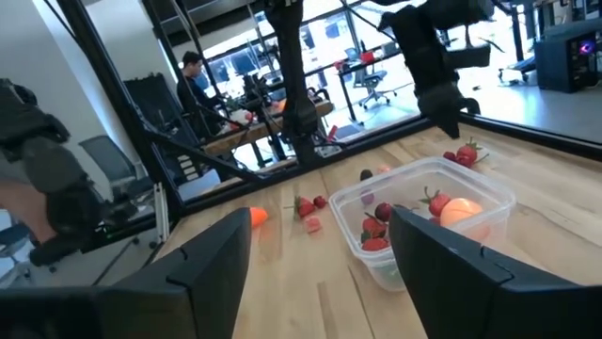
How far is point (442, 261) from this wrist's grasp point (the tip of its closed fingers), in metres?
0.042

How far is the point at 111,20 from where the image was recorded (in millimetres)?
3404

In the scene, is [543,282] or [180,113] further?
[180,113]

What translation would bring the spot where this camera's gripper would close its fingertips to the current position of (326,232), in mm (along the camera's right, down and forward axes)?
(32, 79, 376)

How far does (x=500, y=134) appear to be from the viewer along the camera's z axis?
0.599 metres

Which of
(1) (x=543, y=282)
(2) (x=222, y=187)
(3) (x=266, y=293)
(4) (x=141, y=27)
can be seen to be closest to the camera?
(1) (x=543, y=282)

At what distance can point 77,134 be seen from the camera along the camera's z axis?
10.664 ft

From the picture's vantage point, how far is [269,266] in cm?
45.3

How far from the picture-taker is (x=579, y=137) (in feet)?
1.526

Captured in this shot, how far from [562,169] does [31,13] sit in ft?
13.795

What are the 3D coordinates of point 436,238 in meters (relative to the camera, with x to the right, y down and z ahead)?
(0.036, 0.018, 0.080)

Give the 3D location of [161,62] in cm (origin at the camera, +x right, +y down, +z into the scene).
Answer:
(-161.5, -126.0, 355.7)

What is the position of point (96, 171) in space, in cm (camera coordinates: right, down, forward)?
(-220.0, 1.3, 328.9)

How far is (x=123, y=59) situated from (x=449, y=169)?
4.038 meters

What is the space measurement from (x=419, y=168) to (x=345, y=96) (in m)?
3.770

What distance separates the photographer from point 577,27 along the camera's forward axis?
3.031m

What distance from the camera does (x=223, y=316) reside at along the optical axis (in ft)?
0.249

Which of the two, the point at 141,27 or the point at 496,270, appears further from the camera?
the point at 141,27

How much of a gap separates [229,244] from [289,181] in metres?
0.696

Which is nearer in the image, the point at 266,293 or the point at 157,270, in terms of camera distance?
the point at 157,270

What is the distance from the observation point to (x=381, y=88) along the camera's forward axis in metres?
4.162

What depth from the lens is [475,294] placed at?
65 mm

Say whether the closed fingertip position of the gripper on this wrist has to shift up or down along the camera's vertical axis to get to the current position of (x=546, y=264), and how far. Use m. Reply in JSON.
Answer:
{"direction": "down", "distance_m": 0.072}

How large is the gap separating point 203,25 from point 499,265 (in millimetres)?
4720

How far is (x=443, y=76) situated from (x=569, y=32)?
3.733 metres

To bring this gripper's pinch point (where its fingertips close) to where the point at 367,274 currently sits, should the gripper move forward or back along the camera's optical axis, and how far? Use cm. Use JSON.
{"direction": "forward", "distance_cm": 25.5}

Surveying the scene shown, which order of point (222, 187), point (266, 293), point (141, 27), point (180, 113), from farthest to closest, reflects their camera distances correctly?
point (141, 27), point (180, 113), point (222, 187), point (266, 293)
